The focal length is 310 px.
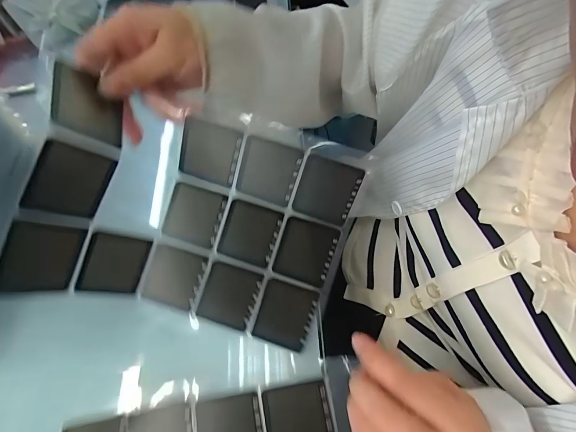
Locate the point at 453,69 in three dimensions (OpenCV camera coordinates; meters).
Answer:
(0.127, -0.113, 0.241)

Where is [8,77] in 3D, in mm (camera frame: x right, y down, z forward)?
(-471, -234, 528)

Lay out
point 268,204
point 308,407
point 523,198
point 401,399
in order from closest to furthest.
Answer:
1. point 401,399
2. point 523,198
3. point 308,407
4. point 268,204

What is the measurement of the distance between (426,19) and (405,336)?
0.31m

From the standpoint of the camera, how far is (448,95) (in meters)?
0.26

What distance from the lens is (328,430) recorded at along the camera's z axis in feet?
0.77

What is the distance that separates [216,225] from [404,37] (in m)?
0.24

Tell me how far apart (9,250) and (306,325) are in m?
0.23

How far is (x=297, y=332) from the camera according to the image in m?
0.28

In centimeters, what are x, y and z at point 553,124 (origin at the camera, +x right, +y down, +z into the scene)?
(16.1, -5.6, 19.0)

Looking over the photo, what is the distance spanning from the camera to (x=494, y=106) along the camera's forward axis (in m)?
0.20

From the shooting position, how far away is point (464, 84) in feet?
0.79

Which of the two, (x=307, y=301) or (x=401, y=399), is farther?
(x=307, y=301)

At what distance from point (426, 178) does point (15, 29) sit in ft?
2.15

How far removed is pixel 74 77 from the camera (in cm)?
22.6

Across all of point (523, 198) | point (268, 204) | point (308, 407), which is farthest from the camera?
point (268, 204)

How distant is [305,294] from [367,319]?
13.6 centimetres

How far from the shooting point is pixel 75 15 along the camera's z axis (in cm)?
50.4

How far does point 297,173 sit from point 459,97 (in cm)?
14.1

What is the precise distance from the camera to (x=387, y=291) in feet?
1.19

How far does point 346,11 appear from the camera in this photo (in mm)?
359

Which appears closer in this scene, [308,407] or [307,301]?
[308,407]

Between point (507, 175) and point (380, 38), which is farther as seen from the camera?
point (380, 38)
